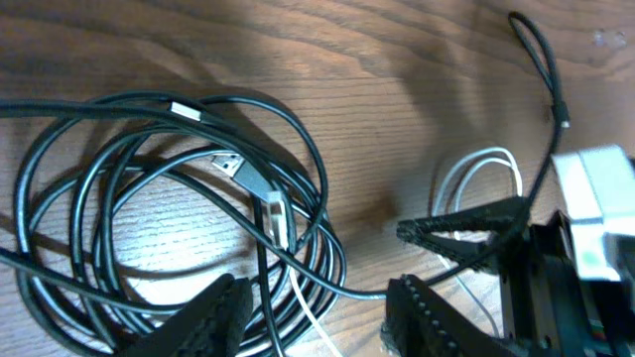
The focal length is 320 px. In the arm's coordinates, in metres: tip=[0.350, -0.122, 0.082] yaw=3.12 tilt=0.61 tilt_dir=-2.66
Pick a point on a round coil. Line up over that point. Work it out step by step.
Round coil: pixel (60, 198)
Spot straight below the gripper: (234, 221)
Gap right in the image ≈ -0.069 m
Gap up in the image ≈ 0.018 m
Image right, in the arm's axes = (cos(yaw), sin(yaw)) = (cos(3.12), sin(3.12)) = (-1.000, 0.022)
Image up, in the arm's axes = (-sin(yaw), cos(yaw)) = (-0.022, -1.000)
Move = gap right × image right + gap up × image up = -0.069 × (-1.000, 0.022) + 0.018 × (-0.022, -1.000) = (0.069, -0.020) m
Target = tip + move = (0.350, -0.122) + (0.069, -0.020) = (0.419, -0.142) m
Distance to move = √(0.069² + (-0.020)²) = 0.072 m
Lined up before moving (within 0.02 m)? 0.072 ≥ 0.02, so no
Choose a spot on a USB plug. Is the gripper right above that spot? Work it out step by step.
USB plug: pixel (227, 162)
Spot straight below the gripper: (234, 221)
Gap right in the image ≈ 0.000 m
Gap up in the image ≈ 0.030 m
Image right, in the arm's axes = (cos(yaw), sin(yaw)) = (cos(3.12), sin(3.12)) = (-1.000, 0.022)
Image up, in the arm's axes = (-sin(yaw), cos(yaw)) = (-0.022, -1.000)
Move = gap right × image right + gap up × image up = 0.000 × (-1.000, 0.022) + 0.030 × (-0.022, -1.000) = (-0.001, -0.030) m
Target = tip + move = (0.350, -0.122) + (-0.001, -0.030) = (0.349, -0.152) m
Distance to move = √((-0.001)² + (-0.030)²) = 0.030 m
Lined up (within 0.02 m)? 0.030 ≥ 0.02, so no
